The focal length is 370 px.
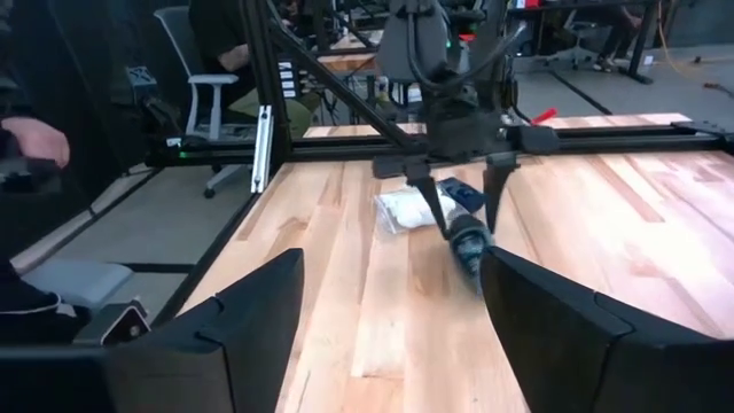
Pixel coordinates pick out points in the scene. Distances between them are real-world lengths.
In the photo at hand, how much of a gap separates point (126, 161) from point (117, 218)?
0.74 m

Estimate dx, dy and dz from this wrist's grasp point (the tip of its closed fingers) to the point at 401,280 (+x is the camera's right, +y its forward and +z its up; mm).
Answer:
(28, 284, -62)

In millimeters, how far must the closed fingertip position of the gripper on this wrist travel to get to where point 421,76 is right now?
246

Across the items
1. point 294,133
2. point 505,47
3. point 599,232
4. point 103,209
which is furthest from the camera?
point 103,209

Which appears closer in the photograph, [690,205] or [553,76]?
[690,205]

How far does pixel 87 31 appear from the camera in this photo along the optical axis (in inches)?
94.42

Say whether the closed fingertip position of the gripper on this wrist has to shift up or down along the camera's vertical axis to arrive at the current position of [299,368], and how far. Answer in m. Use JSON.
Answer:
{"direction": "down", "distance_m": 0.120}

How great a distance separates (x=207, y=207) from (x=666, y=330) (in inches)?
95.22

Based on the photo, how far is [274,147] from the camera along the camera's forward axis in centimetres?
66.0

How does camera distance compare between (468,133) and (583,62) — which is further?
(583,62)

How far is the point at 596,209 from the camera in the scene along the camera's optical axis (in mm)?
475

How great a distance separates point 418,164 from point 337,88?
0.920 ft

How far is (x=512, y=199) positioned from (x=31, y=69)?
104.35 inches

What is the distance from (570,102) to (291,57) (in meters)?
3.38

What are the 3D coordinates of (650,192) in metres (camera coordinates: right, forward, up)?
(0.385, 0.499, 0.015)

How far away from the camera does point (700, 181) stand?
1.678 feet

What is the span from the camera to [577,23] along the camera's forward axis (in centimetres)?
383.3

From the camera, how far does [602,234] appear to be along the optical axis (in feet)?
1.41

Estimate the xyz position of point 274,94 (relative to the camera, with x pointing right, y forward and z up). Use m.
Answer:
(-0.150, 0.621, 0.181)

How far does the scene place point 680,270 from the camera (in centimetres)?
37.2

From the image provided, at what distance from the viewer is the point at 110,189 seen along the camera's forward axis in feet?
8.46

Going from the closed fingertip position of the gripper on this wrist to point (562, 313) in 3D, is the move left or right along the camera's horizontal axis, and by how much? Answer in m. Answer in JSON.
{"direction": "right", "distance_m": 0.027}

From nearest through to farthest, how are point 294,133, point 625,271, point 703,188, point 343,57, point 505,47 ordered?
1. point 505,47
2. point 625,271
3. point 703,188
4. point 294,133
5. point 343,57

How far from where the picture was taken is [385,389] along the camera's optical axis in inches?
11.40

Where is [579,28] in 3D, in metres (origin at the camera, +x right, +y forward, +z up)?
(2.234, 3.851, 1.824)

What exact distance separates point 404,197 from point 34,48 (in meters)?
2.59

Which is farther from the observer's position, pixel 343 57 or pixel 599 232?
pixel 343 57
